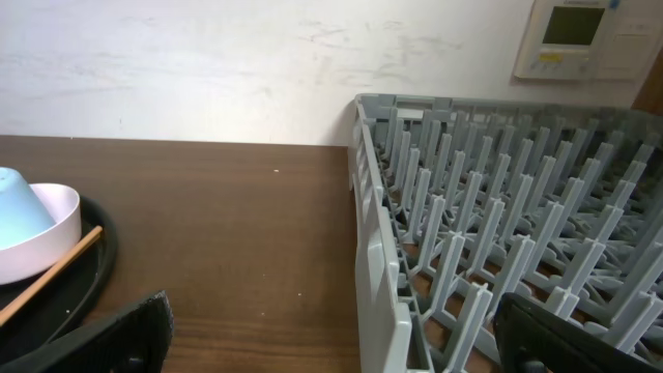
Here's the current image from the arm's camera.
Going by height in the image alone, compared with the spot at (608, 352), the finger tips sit higher.
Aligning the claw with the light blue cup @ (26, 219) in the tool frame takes 28 cm to the left and 8 cm down.
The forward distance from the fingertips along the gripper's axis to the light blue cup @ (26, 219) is 19 cm.
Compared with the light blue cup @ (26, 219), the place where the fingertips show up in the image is lower.
